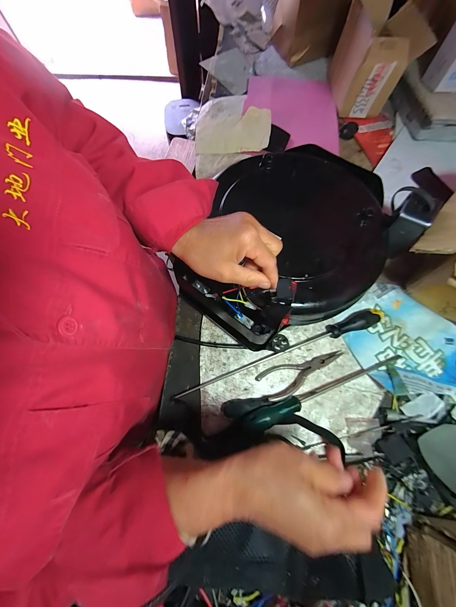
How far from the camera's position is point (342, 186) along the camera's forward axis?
0.437 meters

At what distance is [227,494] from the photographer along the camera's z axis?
22.0cm

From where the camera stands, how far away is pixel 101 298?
22.1cm

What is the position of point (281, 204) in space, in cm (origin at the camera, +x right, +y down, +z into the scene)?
(8.7, -16.5, 40.4)

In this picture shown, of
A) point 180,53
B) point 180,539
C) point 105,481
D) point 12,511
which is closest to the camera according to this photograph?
point 12,511

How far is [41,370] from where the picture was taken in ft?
0.564

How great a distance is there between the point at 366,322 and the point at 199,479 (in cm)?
36.3

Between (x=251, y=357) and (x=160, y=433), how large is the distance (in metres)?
0.192

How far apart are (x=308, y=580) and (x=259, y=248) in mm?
365

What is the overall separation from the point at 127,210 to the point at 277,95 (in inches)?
24.25

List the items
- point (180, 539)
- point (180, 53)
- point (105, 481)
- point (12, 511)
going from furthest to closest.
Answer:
point (180, 53) > point (105, 481) > point (180, 539) > point (12, 511)

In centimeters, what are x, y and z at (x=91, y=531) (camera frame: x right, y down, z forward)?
(-11.2, 18.5, 21.1)

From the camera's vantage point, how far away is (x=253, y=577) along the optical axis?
0.301 m

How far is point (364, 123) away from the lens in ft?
2.018

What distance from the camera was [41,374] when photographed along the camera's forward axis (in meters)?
0.172

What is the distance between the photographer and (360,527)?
0.709ft

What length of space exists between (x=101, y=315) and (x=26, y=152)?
135mm

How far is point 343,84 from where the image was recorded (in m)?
0.691

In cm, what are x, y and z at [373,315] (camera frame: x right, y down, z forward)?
(25.4, 1.8, 44.8)

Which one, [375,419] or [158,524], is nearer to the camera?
[158,524]

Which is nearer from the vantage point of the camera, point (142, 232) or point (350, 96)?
point (142, 232)

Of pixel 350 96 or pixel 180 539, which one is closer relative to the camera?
pixel 180 539

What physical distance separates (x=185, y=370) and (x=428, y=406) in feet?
1.311
